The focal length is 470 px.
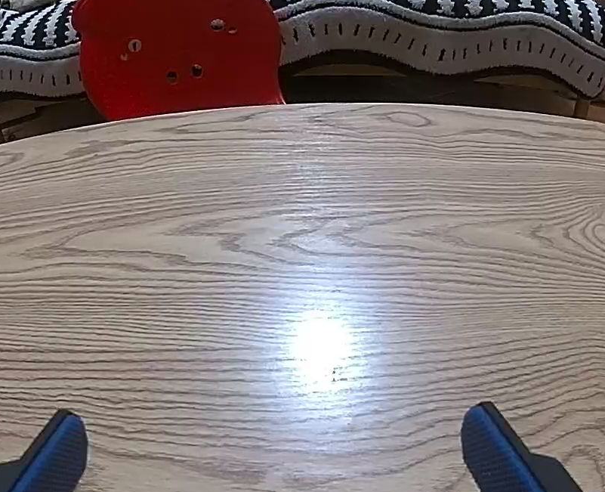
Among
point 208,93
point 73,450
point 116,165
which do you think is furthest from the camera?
point 208,93

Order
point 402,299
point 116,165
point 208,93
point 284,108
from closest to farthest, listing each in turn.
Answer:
point 402,299 < point 116,165 < point 284,108 < point 208,93

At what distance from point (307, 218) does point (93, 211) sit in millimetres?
172

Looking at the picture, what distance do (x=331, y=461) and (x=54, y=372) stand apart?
164 millimetres

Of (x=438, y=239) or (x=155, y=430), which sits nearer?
(x=155, y=430)

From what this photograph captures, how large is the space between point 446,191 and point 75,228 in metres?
0.29

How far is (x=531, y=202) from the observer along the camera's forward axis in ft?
1.10

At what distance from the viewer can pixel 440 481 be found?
186 millimetres

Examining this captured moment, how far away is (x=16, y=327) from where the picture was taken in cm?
25.9

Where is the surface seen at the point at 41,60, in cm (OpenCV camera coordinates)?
(-59.1, -44.3, 88.6)

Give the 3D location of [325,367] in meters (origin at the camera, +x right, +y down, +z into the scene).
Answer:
(0.013, 0.063, 0.236)

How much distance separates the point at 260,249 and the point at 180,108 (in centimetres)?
53.0

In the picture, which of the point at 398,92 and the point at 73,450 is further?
the point at 398,92

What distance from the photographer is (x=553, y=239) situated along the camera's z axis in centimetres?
30.5

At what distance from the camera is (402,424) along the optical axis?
0.687 ft

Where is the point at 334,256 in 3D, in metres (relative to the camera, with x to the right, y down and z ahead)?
(0.021, 0.007, 0.296)

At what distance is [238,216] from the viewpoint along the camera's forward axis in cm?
33.0

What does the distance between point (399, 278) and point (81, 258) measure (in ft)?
0.72

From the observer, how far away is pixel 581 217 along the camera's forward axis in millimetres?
324

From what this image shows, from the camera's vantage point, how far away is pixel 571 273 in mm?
280

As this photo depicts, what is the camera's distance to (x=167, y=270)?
11.54 inches

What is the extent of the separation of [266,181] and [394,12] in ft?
2.24
